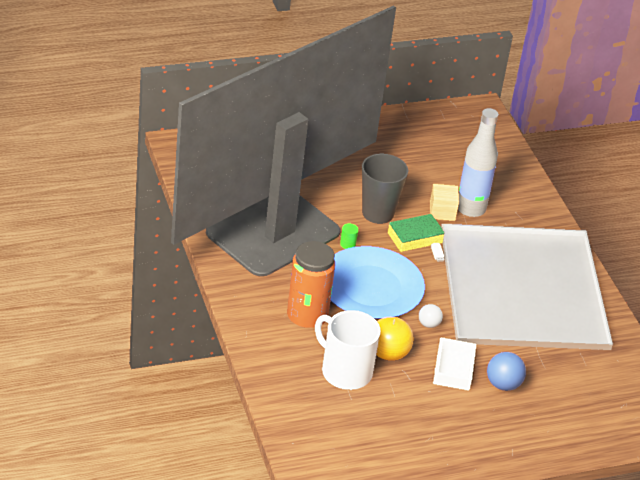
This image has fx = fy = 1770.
How far are the ball at [506, 371] and the cup at [382, 186] from each other?
(A) 1.6 feet
(B) 2.4 feet
(C) 1.0 feet
(D) 3.7 feet
=> (A)
Please tell me the depth of the cup at [382, 186] as seen from the camera.
(A) 10.9 feet
(B) 45.4 feet
(C) 22.3 feet
(D) 92.5 feet
=> (A)
Kindly provide the distance between the jar at [311, 283] and the bottle at [479, 168].
(A) 0.5 feet
(B) 0.9 feet
(C) 0.3 feet
(D) 1.6 feet
=> (D)
The surface at [367, 129] is how far from the surface at [601, 250]?
(A) 7.1 feet
(B) 4.2 feet
=> (B)
